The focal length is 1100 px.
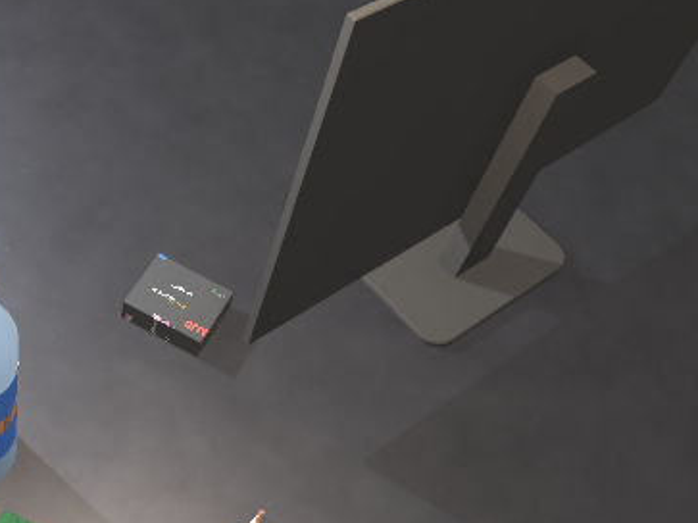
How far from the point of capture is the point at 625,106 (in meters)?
1.26

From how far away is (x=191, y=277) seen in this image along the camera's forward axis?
1.08 meters

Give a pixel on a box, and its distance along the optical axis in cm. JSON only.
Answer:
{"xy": [177, 304], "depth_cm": 105.8}

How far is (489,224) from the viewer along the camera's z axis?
1130mm

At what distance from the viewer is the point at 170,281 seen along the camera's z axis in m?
1.07

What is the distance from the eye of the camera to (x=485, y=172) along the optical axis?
1086mm

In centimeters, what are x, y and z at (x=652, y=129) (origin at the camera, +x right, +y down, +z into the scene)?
(36.7, -16.1, 142.5)

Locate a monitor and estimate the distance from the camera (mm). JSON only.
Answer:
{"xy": [506, 83], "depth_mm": 958}

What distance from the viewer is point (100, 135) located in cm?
120.1

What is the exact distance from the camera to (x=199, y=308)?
1.06 m

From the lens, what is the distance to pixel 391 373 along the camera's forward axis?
1.11m
